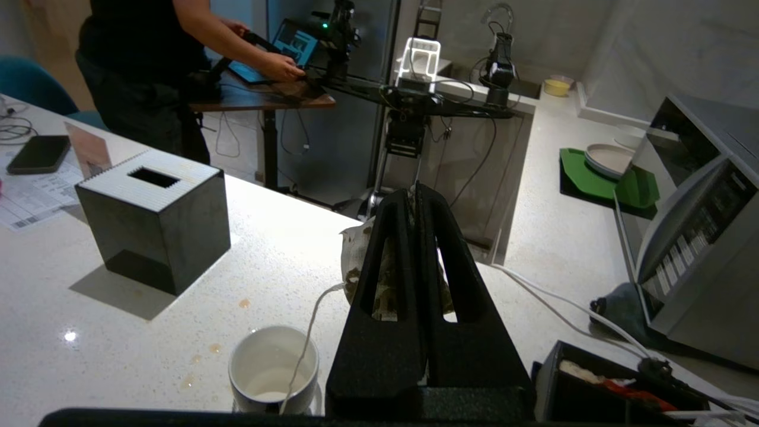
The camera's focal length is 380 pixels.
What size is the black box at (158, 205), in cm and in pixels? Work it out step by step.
Physical span ≈ 21.0 cm
Endpoints: (138, 154), (190, 284)
Span in pixels = sqrt((190 - 138)^2 + (284 - 154)^2) = 140 px
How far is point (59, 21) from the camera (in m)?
2.047
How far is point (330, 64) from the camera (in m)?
1.462
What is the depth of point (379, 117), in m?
1.727
